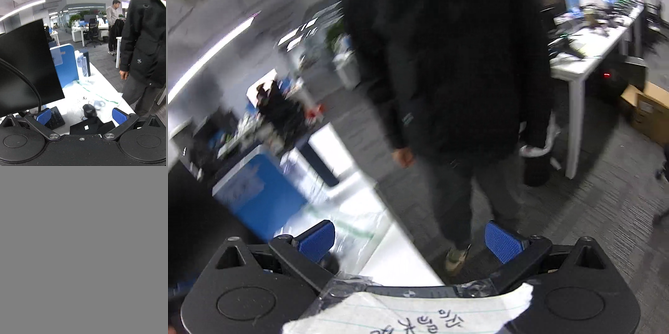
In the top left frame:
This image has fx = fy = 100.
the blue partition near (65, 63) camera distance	50.4 centimeters
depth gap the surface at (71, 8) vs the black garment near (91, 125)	348.5 centimeters
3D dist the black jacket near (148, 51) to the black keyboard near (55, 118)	61.8 centimeters
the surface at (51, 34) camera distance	290.0 centimeters
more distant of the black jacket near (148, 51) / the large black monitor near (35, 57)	the black jacket
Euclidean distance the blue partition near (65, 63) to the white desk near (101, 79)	28.5 centimeters
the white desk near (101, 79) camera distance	66.4 centimeters
